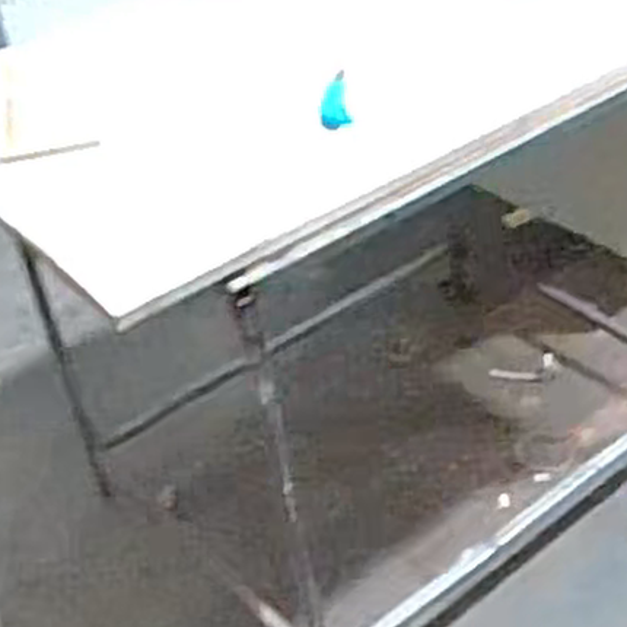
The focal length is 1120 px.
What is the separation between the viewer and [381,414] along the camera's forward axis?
2513 millimetres

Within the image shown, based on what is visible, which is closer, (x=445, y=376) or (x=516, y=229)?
(x=445, y=376)

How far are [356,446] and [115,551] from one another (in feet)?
2.077

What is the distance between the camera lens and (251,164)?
1.403m

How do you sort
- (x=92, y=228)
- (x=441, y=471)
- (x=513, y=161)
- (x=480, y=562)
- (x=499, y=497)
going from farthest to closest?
(x=513, y=161), (x=441, y=471), (x=499, y=497), (x=480, y=562), (x=92, y=228)

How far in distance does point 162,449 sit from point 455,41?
41.36 inches

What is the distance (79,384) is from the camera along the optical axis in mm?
2211

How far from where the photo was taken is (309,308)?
2.506m

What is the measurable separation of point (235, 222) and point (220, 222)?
1.9 cm

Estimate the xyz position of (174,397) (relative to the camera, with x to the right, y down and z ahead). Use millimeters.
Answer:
(-281, 171, 2307)

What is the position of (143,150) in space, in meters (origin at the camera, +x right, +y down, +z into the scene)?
(-0.214, -0.207, 1.443)

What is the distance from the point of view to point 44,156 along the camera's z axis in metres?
1.423

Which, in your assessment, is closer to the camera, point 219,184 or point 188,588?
point 219,184

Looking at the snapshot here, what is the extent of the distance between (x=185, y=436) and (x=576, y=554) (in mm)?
812

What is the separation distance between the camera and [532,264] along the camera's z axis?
108.63 inches

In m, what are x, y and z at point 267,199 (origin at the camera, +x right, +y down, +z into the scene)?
(-0.053, -0.135, 1.324)

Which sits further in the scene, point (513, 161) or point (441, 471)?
point (513, 161)

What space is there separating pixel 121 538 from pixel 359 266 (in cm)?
83.1

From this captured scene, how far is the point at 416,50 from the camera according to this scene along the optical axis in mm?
1617

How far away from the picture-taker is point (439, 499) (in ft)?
7.913

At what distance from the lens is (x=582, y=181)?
9.000 ft

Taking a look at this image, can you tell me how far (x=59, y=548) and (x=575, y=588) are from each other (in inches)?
36.77

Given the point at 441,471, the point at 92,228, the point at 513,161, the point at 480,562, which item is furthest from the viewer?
the point at 513,161
